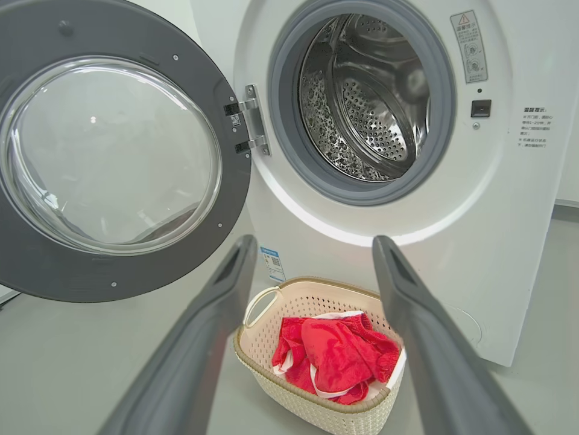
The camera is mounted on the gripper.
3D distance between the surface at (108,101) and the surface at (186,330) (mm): 459
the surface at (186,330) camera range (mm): 72
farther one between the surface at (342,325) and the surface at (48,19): surface at (342,325)
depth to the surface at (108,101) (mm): 425
